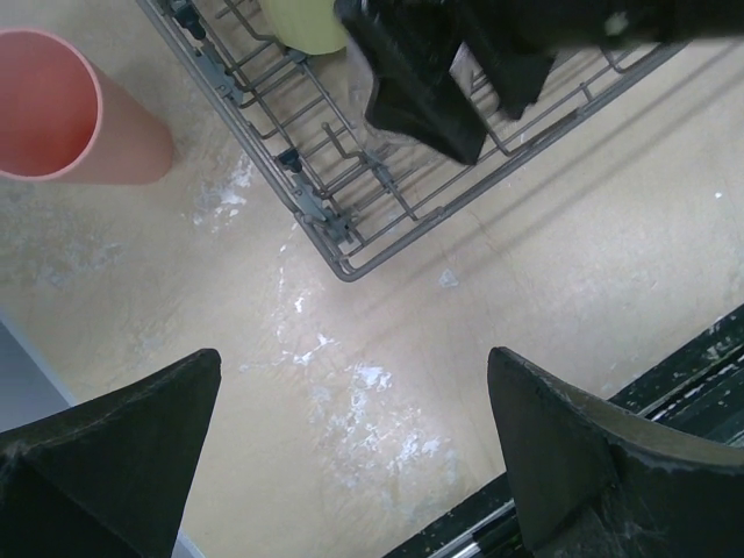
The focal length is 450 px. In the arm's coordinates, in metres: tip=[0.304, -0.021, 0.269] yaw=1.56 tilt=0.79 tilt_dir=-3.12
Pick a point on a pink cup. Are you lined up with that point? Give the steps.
Pink cup: at (73, 127)
Going straight down, the gripper lands at: (372, 297)
Gap right in the image ≈ -0.225 m
Gap up in the image ≈ 0.132 m
Image right, in the arm's axes = (cos(yaw), sin(yaw)) = (cos(1.56), sin(1.56)) = (0.011, 1.000)
Image up, in the arm's axes = (-sin(yaw), cos(yaw)) = (-1.000, 0.011)
Move = gap right × image right + gap up × image up = -0.225 × (0.011, 1.000) + 0.132 × (-1.000, 0.011) = (-0.134, -0.224) m
New position = tip + move = (0.304, -0.021) + (-0.134, -0.224) = (0.170, -0.245) m
Distance to move = √((-0.134)² + (-0.224)²) = 0.261 m
Lined up (within 0.02 m)? 0.261 ≥ 0.02, so no
